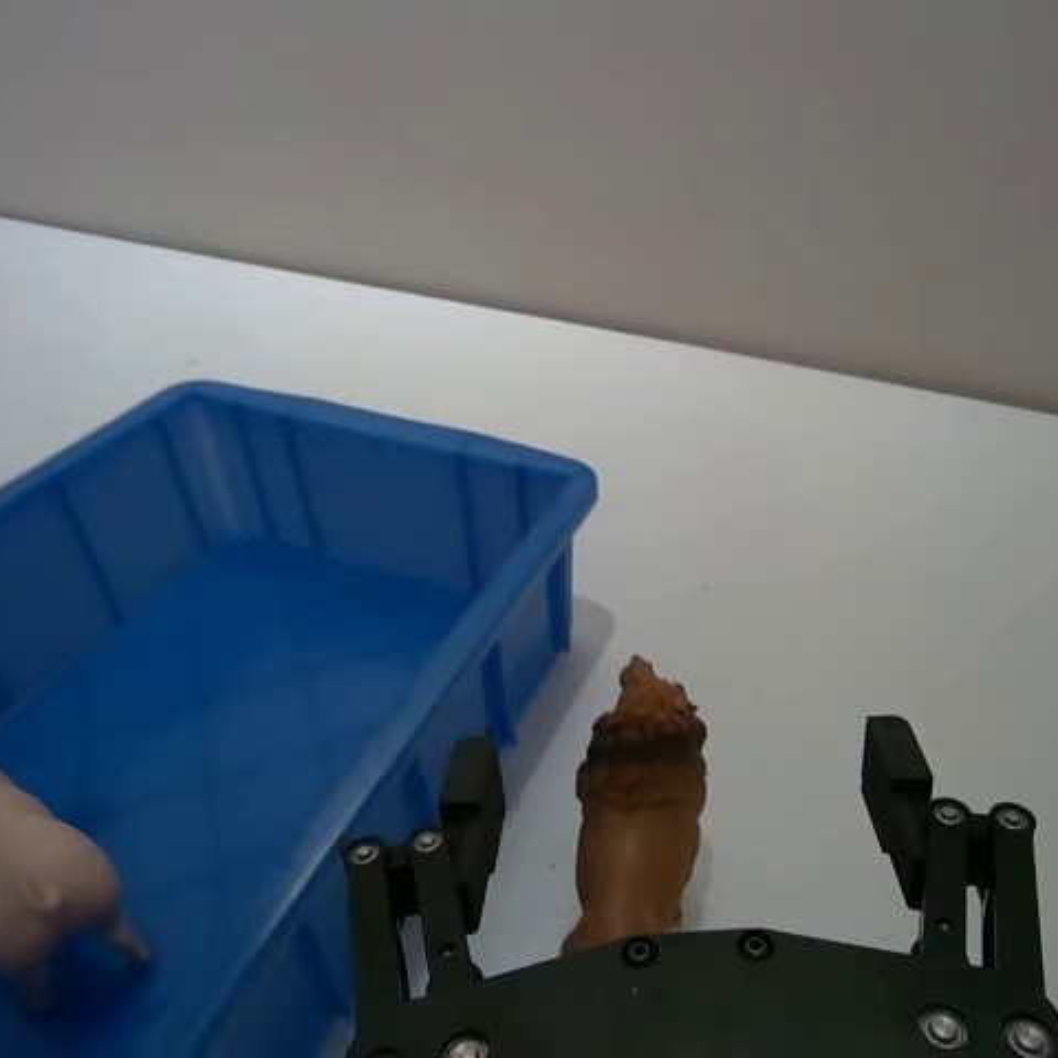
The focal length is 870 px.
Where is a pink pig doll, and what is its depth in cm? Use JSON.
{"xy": [36, 882], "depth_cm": 19.5}
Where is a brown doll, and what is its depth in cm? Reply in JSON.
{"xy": [644, 765], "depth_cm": 22.1}
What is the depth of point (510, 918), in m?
0.252
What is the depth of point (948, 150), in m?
0.446
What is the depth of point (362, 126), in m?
0.540
